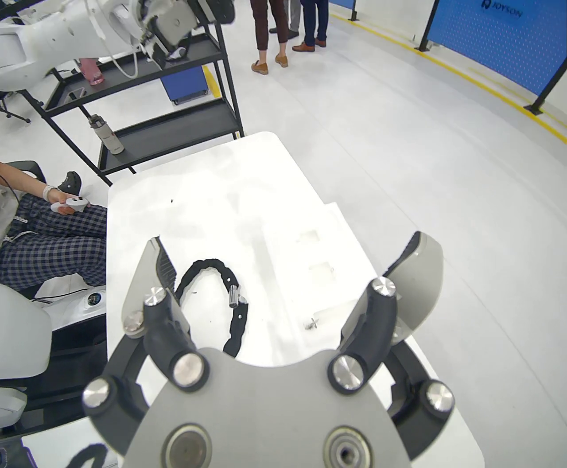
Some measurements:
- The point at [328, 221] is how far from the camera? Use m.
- About 0.514 m.
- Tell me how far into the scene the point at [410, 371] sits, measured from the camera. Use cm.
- About 7.5 cm.
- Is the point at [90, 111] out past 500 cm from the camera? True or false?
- False.
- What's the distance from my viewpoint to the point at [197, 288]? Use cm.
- About 48.5 cm.
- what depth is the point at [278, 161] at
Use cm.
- About 67.6 cm.
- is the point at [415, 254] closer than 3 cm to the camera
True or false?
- False.
